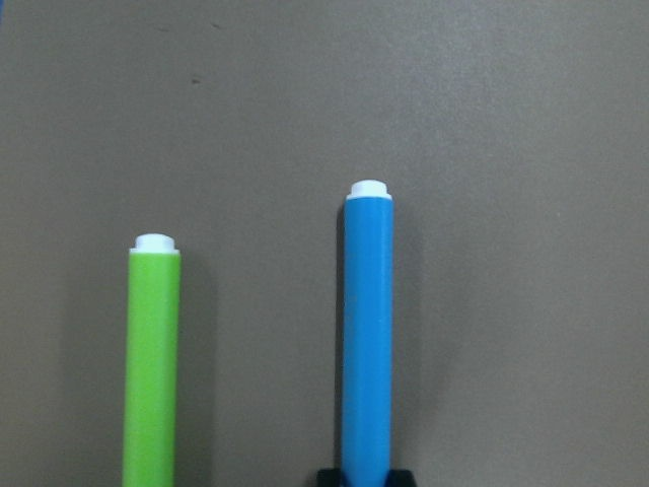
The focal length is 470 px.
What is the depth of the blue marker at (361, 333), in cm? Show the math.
Real size ≈ 1.5 cm
Edges: (344, 333), (390, 333)
Size in the image = 390 − 344 = 46 px
Depth = focal length × real size ÷ size in the image = 470 × 1.5 ÷ 46 = 15.3 cm
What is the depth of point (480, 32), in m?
0.17
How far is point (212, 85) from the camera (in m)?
0.16
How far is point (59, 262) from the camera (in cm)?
15.8
